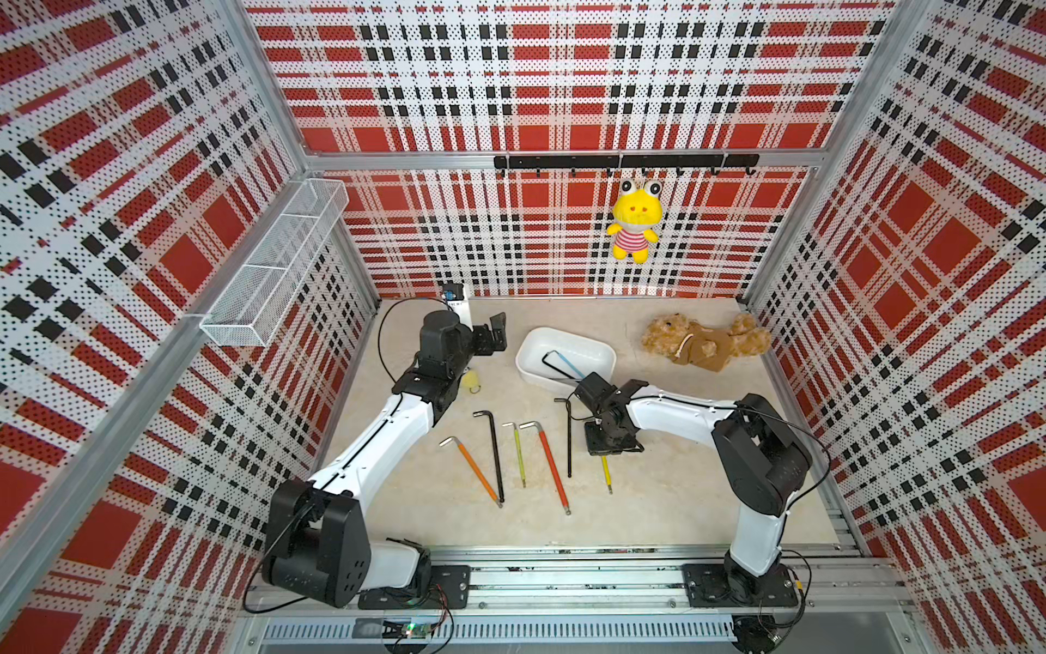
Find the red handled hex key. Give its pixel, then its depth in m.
(551, 459), 0.912 m
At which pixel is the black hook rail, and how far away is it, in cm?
(712, 161), 91.7 cm
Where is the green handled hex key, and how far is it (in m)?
(505, 424), 0.970 m
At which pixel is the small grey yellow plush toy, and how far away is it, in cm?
(470, 380), 102.6 cm
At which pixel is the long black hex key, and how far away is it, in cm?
(499, 484), 87.5 cm
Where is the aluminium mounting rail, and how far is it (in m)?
(518, 597), 0.742 m
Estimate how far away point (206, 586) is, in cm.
66.3
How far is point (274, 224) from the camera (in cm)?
78.2
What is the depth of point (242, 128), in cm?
75.2
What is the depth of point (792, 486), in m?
0.50
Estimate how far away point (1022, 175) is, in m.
0.56
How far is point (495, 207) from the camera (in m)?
1.05
